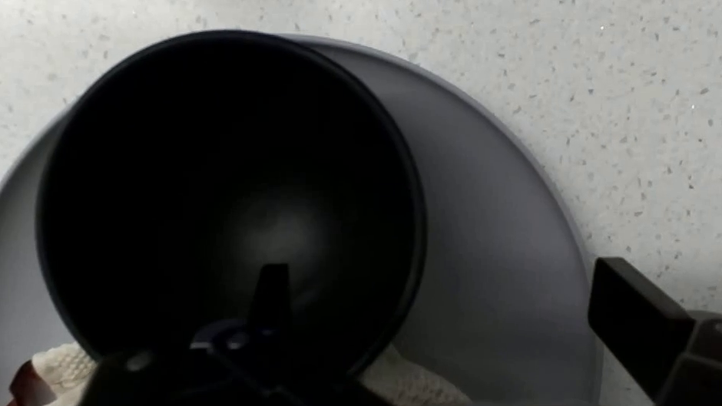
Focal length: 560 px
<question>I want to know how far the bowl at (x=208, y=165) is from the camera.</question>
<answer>about 0.222 meters</answer>
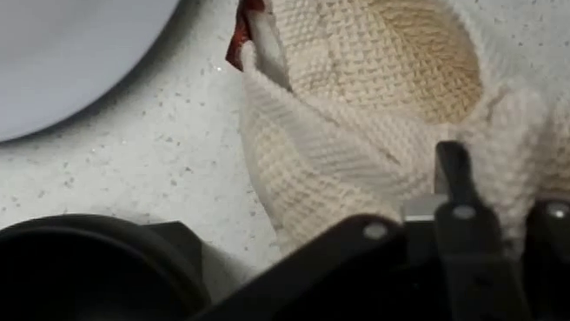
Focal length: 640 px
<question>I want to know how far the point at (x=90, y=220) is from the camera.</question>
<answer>about 0.263 meters</answer>
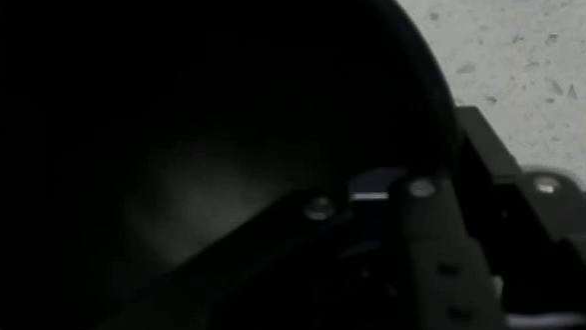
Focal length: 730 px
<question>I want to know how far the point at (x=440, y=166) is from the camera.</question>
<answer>about 0.141 meters</answer>
